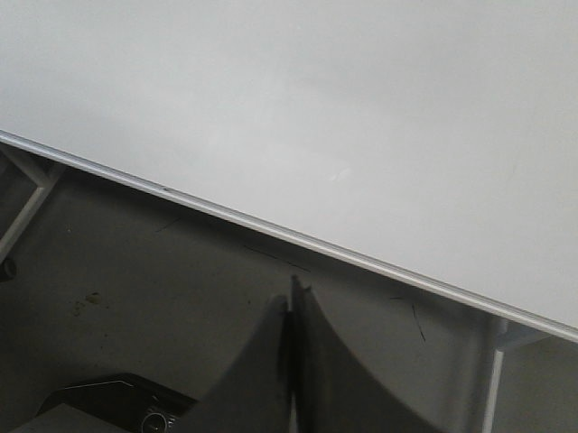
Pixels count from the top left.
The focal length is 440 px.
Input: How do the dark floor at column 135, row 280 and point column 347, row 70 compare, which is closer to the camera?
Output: point column 347, row 70
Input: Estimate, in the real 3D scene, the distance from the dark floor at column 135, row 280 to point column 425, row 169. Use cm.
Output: 98.9
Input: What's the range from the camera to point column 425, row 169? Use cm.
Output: 42.9
